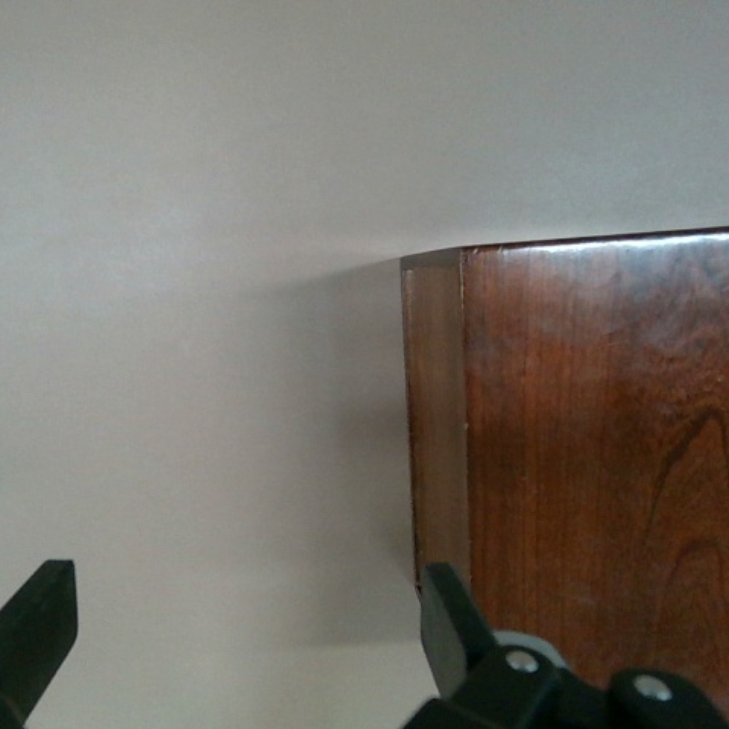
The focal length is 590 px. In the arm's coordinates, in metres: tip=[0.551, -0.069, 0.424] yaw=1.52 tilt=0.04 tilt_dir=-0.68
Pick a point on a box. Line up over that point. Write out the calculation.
Box: at (615, 456)
Going straight down, the gripper lands at: (285, 381)
Error right in the picture ≈ 0.219 m
Error up in the picture ≈ -0.023 m
Picture right, in the arm's axes = (cos(yaw), sin(yaw)) = (cos(1.52), sin(1.52)) = (0.051, 0.999)
Picture up, in the arm's axes = (-sin(yaw), cos(yaw)) = (-0.999, 0.051)
Move = error right · picture right + error up · picture up = 0.219 · (0.051, 0.999) + (-0.023) · (-0.999, 0.051) = (0.034, 0.218) m
Target = tip + move = (0.551, -0.069) + (0.034, 0.218) = (0.585, 0.149) m
Length of the move = √(0.034² + 0.218²) = 0.221 m
Lined up already (within 0.02 m)? 0.221 ≥ 0.02, so no
